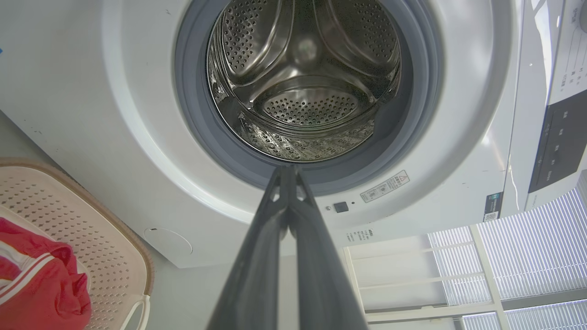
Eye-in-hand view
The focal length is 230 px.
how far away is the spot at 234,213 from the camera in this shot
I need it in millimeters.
428 millimeters
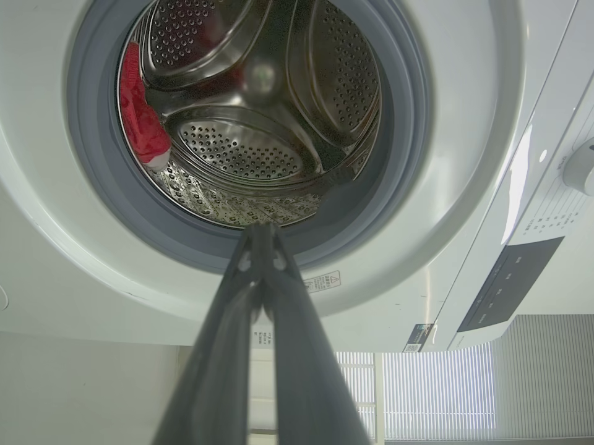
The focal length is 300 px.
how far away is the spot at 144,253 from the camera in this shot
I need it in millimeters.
368 millimeters
